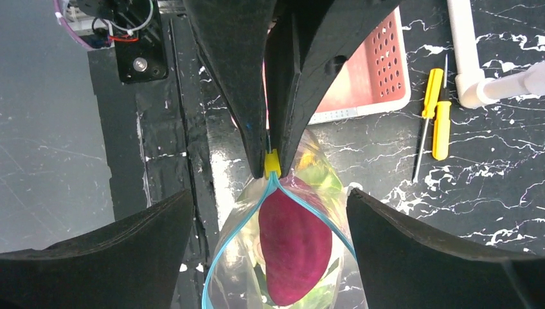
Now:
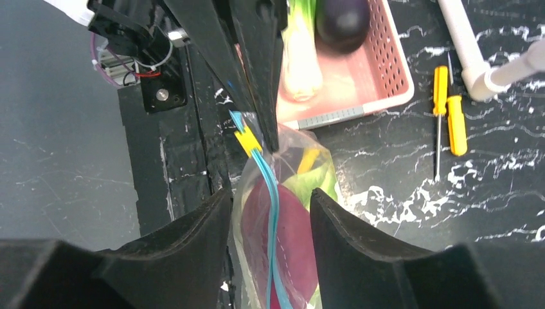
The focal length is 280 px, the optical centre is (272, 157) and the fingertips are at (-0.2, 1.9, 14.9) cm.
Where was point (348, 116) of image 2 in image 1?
[341, 117]
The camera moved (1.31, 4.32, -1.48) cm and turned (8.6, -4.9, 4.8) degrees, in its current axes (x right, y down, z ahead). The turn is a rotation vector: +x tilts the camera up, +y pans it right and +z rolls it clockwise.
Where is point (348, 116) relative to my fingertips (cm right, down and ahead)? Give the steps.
In image 1: (341, 117)
Lens distortion: small
With the camera's turn undone = (341, 117) rotated by (-8.6, 4.9, -4.8) degrees = (364, 152)
Shift in y = 152 - 116 = 36 px
Pixels from centre = 152 - 157 = -5 px
Depth = (focal length · move down - pixels from centre · move ahead) / shift = (280 · 4.32 - (-5) · (-1.48)) / 36 = (1209.6 - 7.4) / 36 = 1202.2 / 36 = 33.4 cm
Right of the camera = (x - centre x) · depth / focal length = (348 - 272) · 33.4 / 280 = 9.1 cm
Down from the camera = (y - centre y) · depth / focal length = (116 - 157) · 33.4 / 280 = -4.9 cm
From the fingertips = (right, down, depth) - fingertips = (9.1, -4.9, 33.4) - (-0.2, 1.9, 14.9) = (9.3, -6.8, 18.5) cm
Between the fingers? no
